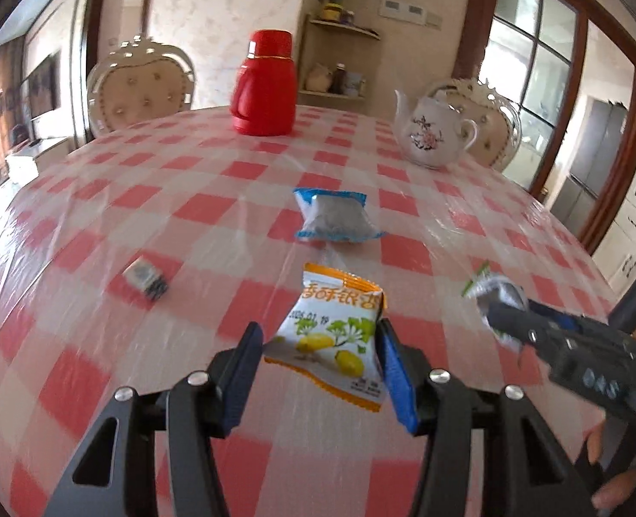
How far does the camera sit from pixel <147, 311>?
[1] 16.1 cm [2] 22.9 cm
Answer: 1
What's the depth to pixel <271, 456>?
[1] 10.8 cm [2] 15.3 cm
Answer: 1
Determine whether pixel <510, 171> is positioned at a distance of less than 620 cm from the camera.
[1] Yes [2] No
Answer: 1
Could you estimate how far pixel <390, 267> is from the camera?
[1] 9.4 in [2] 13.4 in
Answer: 1
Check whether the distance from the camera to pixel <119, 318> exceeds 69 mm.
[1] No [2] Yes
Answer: 2
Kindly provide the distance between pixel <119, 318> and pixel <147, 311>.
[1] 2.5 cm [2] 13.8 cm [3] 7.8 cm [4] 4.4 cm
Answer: 1
